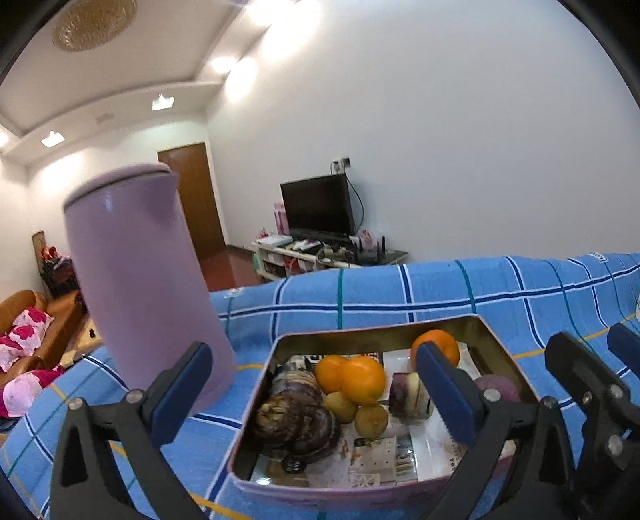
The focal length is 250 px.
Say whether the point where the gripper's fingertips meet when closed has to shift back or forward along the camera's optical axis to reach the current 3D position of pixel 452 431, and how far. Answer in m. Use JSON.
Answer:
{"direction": "back", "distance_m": 0.066}

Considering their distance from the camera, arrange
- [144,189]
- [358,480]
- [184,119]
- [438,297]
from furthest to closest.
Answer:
[184,119]
[438,297]
[144,189]
[358,480]

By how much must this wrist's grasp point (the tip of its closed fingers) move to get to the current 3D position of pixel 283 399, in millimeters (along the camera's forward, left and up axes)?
(19, 20, -50)

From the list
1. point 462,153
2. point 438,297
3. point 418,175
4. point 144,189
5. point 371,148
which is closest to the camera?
point 144,189

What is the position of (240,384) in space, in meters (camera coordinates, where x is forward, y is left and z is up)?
(0.233, 0.077, -0.117)

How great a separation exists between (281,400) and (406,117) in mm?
1539

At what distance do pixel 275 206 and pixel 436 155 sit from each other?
169.3 centimetres

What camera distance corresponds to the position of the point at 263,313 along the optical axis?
0.974ft

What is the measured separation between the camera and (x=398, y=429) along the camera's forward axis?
15.5 centimetres

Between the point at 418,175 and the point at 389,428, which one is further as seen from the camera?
the point at 418,175

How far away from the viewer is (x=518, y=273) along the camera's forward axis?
234 mm

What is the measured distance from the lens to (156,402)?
61 mm

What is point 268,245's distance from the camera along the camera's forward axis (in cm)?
218.4

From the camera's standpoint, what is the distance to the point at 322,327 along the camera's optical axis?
0.267m

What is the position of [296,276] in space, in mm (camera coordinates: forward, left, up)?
(335, 23, -3)

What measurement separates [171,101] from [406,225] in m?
3.943

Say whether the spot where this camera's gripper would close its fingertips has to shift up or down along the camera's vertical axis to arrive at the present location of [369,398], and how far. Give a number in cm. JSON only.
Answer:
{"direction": "down", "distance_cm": 5.3}

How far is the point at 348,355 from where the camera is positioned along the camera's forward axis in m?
0.236

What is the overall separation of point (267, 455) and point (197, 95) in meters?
4.407

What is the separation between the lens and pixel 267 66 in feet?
6.087

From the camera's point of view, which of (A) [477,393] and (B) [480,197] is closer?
(A) [477,393]

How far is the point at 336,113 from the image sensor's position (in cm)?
152.9

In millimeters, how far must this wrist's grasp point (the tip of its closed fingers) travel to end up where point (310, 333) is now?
99

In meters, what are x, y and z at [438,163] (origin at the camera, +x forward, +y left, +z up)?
(1.142, -0.700, 0.621)

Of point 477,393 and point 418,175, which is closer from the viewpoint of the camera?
point 477,393

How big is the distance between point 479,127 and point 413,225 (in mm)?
749

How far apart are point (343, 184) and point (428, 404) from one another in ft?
5.308
